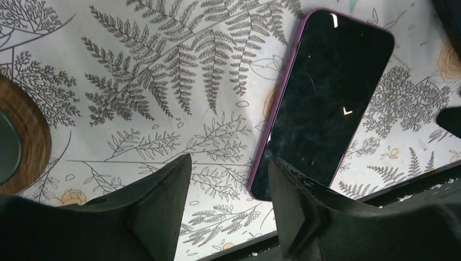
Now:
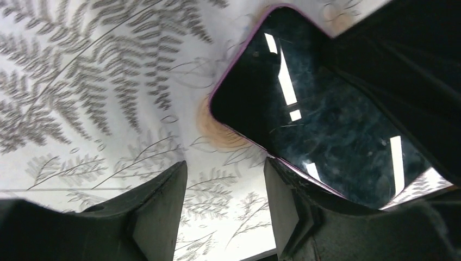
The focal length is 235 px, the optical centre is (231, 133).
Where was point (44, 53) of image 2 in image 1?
[151, 38]
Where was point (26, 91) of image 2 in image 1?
[127, 70]
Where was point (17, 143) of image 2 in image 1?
[106, 116]
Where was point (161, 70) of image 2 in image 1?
[244, 63]
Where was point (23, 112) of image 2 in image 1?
[119, 89]
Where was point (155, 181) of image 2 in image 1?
on the gripper
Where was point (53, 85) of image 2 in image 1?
[151, 67]
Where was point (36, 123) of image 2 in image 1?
[128, 99]
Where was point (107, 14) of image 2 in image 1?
[212, 13]
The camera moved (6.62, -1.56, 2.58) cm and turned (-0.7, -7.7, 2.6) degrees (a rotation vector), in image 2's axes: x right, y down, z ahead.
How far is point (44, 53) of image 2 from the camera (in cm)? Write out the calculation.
In image 1: (151, 38)
Lens distortion: small
With the camera's turn undone = (151, 38) rotated by (0.7, 7.7, -2.6) degrees = (181, 41)
Shift in x = 181 - 44 = 137 px
Pixels from centre = 181 - 231 = -50 px
Depth = (focal length × move right - pixels from centre × move ahead) / shift = (235 × 6.62 - (-50) × 2.58) / 137 = (1555.7 - (-129)) / 137 = 1684.7 / 137 = 12.3 cm
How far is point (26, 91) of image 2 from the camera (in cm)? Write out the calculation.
In image 1: (127, 70)
Lens distortion: small
With the camera's turn undone = (127, 70) rotated by (0.7, 7.7, -2.6) degrees = (160, 74)
Shift in x = 160 - 26 = 134 px
Pixels from centre = 160 - 231 = -71 px
Depth = (focal length × move right - pixels from centre × move ahead) / shift = (235 × 6.62 - (-71) × 2.58) / 134 = (1555.7 - (-183.18)) / 134 = 1738.88 / 134 = 13.0 cm
